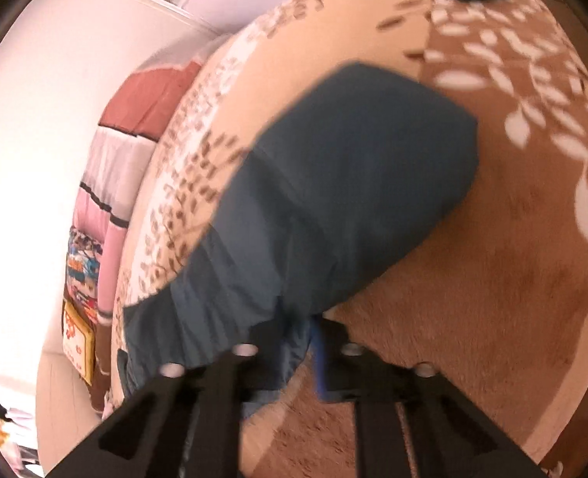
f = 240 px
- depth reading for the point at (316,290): 11.1 centimetres
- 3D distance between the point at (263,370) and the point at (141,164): 95.3 centimetres
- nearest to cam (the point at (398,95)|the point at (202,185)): The point at (398,95)
